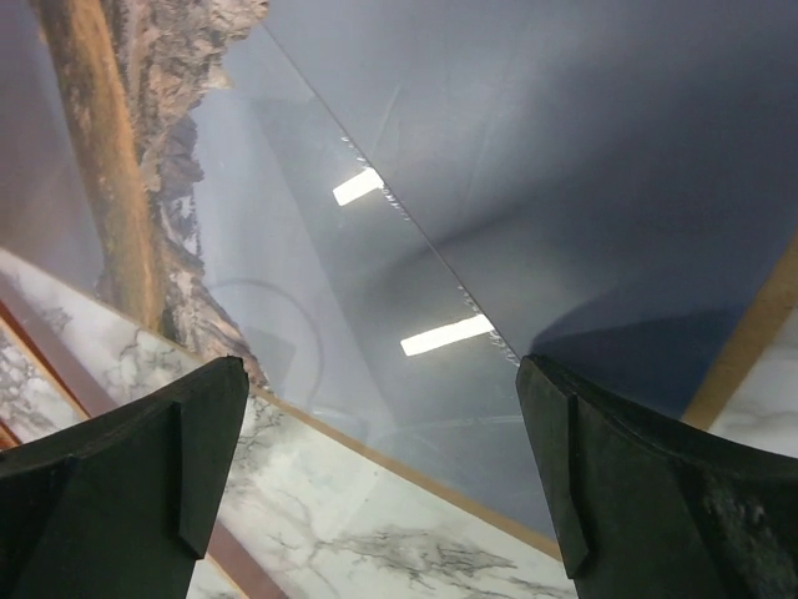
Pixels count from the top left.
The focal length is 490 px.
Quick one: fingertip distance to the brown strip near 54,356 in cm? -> 33.9
